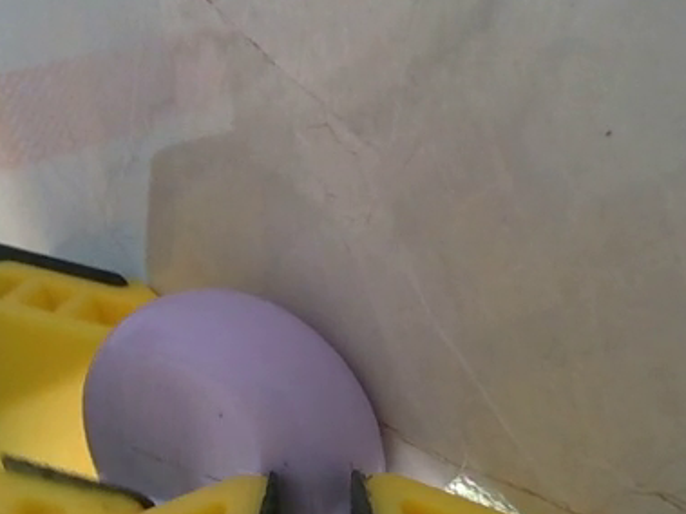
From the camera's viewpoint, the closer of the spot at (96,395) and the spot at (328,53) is the spot at (328,53).
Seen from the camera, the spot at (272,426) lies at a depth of 9.2 cm.
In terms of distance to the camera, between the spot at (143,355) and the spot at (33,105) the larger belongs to the spot at (33,105).
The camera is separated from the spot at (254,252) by 11.2 cm.
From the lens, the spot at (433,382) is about 9.3 cm away.
